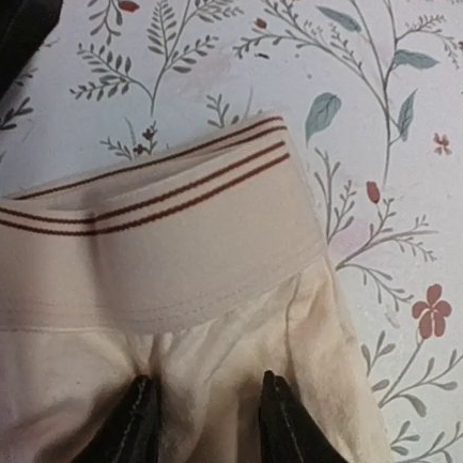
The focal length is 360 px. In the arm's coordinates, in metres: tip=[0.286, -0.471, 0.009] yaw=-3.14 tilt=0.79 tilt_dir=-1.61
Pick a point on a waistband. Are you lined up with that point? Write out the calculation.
Waistband: at (151, 245)
Going straight down, the gripper lands at: (209, 392)
Error right in the image: about -0.016 m
Error up in the image: about 0.039 m
Image right, in the arm's axes = (cos(yaw), sin(yaw)) = (cos(-3.14), sin(-3.14)) = (-1.000, -0.002)
Image up, in the arm's axes = (-sin(yaw), cos(yaw)) = (0.002, -1.000)
Move = error right * image right + error up * image up = -0.016 * (-1.000, -0.002) + 0.039 * (0.002, -1.000) = (0.016, -0.039) m
Goal = tip + move = (0.286, -0.471) + (0.016, -0.039) = (0.302, -0.510) m
Distance to move = sqrt(0.016^2 + (-0.039)^2) = 0.042 m
Lined up (within 0.02 m)? 0.042 >= 0.02, so no
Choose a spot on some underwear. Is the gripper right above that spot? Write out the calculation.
Underwear: at (174, 265)
Going straight down, the gripper lands at: (209, 392)
Error right in the image: about -0.010 m
Error up in the image: about 0.034 m
Image right, in the arm's axes = (cos(yaw), sin(yaw)) = (cos(-3.14), sin(-3.14)) = (-1.000, -0.002)
Image up, in the arm's axes = (-sin(yaw), cos(yaw)) = (0.002, -1.000)
Move = error right * image right + error up * image up = -0.010 * (-1.000, -0.002) + 0.034 * (0.002, -1.000) = (0.010, -0.034) m
Goal = tip + move = (0.286, -0.471) + (0.010, -0.034) = (0.296, -0.505) m
Distance to move = sqrt(0.010^2 + (-0.034)^2) = 0.035 m
Lined up (within 0.02 m)? 0.035 >= 0.02, so no
